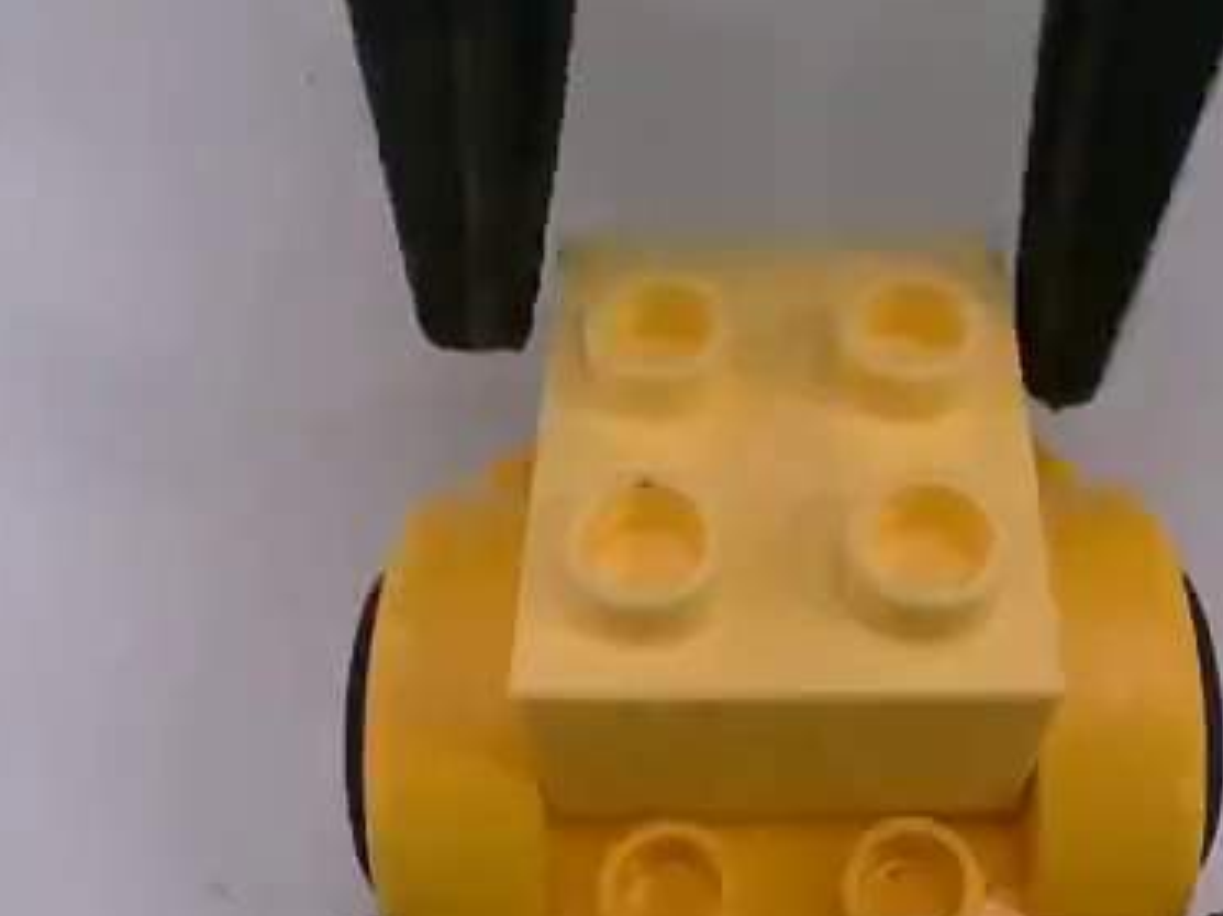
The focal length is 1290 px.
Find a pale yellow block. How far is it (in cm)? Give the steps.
Position in the image: (779, 449)
Edges: (787, 252), (787, 812)
Apparent span = 812 − 252 = 560 px
True span ≈ 3.9 cm
Depth = focal length × true span / apparent span = 1290 × 3.9 / 560 = 9.0 cm
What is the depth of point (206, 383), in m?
0.132
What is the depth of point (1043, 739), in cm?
8.1
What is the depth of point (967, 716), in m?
0.078
